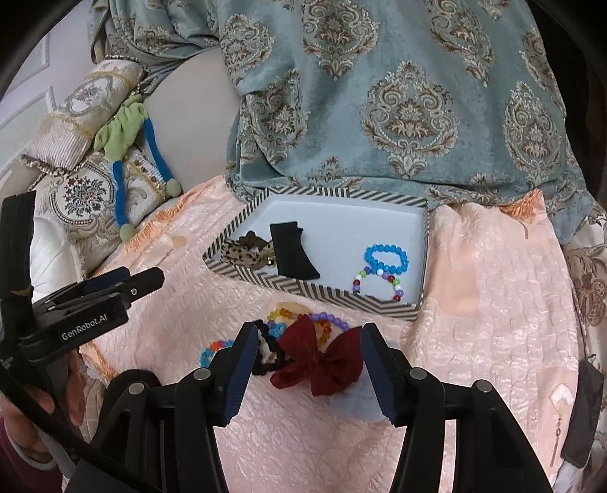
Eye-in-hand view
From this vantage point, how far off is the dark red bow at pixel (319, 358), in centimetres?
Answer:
20.0 cm
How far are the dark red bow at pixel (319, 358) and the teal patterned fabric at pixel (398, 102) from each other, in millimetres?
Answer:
487 mm
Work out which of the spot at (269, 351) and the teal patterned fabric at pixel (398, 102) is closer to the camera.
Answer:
the spot at (269, 351)
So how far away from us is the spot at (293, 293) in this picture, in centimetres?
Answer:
31.3 cm
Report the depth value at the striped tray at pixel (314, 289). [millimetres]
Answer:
281 mm
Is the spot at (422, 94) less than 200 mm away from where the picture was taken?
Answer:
nope
